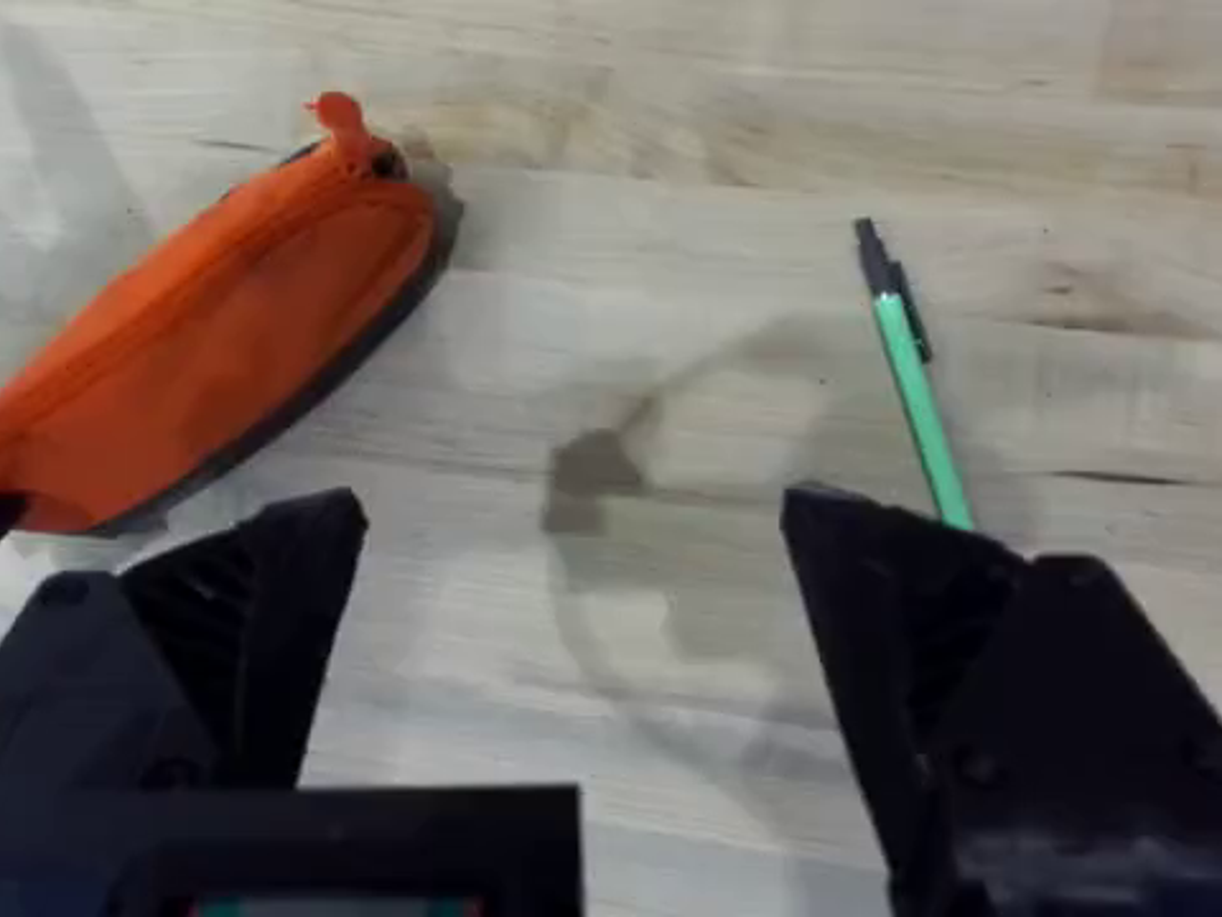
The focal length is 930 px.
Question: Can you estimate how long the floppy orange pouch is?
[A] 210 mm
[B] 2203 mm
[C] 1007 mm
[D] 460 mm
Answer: A

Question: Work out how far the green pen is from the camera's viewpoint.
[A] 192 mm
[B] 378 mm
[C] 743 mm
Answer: B

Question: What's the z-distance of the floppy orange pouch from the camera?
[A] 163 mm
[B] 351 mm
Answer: B

